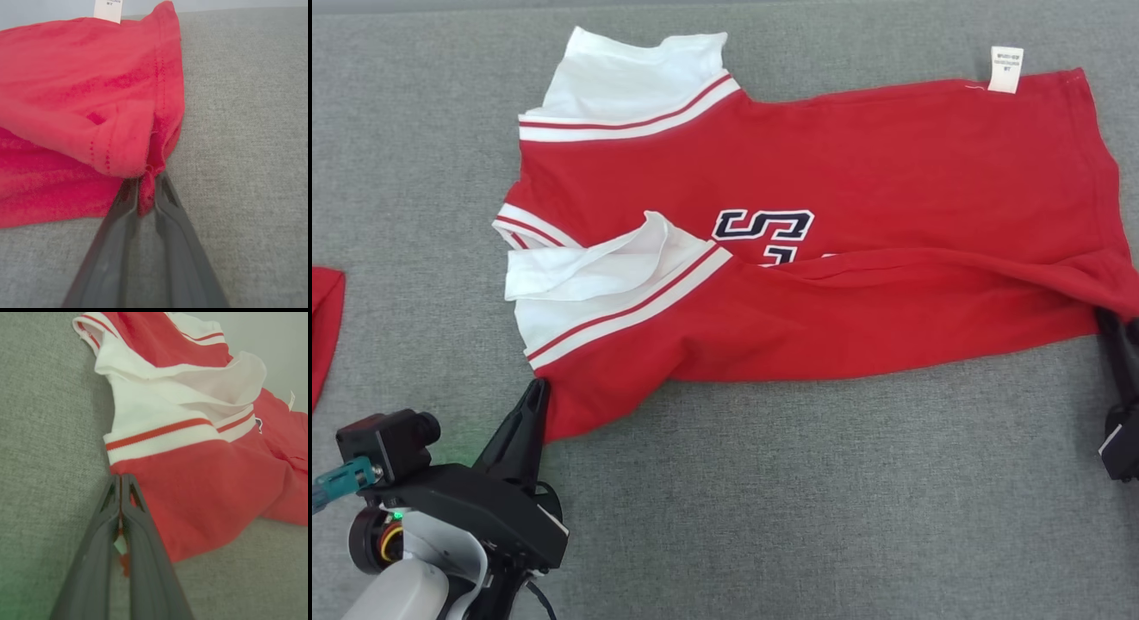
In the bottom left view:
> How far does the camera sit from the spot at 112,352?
0.128 meters.
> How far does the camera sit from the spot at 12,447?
0.083 meters.
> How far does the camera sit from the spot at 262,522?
0.187 meters.
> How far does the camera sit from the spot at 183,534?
0.109 meters.
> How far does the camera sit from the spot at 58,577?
0.076 meters.
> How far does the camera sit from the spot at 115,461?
0.110 meters.
